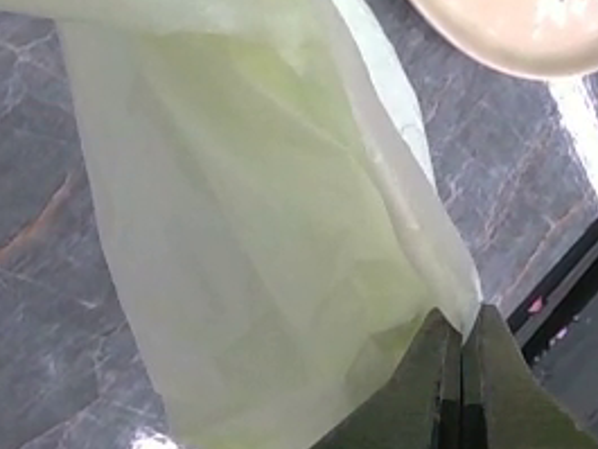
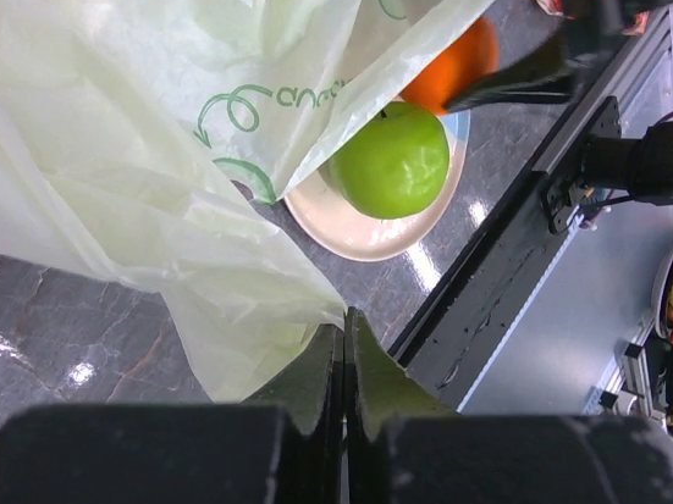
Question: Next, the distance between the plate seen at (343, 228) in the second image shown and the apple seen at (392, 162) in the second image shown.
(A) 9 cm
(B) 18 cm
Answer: (A) 9 cm

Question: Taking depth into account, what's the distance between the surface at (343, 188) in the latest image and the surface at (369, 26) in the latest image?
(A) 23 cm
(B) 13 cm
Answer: (B) 13 cm

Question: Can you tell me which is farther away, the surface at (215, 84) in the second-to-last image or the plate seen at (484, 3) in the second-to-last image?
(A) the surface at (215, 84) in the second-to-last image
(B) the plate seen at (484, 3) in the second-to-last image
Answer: (B) the plate seen at (484, 3) in the second-to-last image

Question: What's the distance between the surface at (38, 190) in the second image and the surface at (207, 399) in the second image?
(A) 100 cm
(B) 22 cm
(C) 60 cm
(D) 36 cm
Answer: (B) 22 cm

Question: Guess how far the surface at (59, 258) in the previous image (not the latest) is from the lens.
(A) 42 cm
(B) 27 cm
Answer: (B) 27 cm

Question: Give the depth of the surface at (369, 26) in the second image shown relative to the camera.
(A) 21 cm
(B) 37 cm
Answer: (A) 21 cm

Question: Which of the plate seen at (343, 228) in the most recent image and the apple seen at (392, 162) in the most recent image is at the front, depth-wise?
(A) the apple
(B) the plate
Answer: (A) the apple

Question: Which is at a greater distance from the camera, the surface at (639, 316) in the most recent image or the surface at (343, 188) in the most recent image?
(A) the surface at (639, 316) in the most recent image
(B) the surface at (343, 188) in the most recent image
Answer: (A) the surface at (639, 316) in the most recent image

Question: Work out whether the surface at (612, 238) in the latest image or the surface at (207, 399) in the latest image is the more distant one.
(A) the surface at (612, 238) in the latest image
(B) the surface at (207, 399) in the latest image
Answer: (A) the surface at (612, 238) in the latest image

